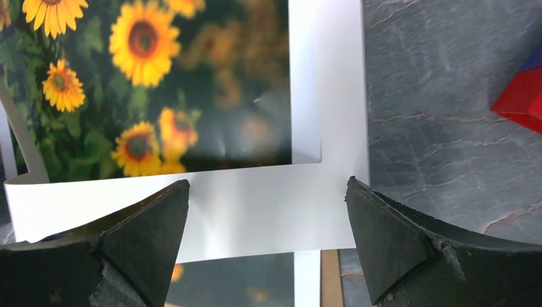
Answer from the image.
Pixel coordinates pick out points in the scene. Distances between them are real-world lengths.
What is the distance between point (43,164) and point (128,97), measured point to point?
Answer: approximately 11.9 cm
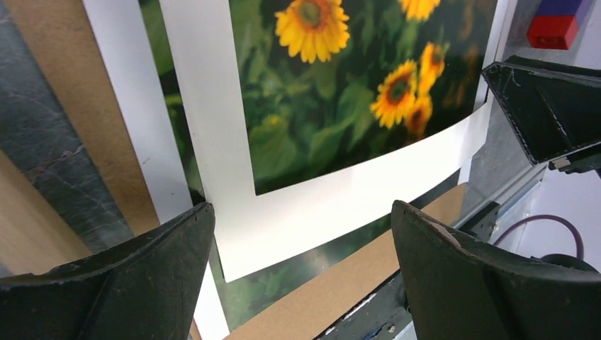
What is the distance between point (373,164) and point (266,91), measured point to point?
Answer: approximately 10.2 cm
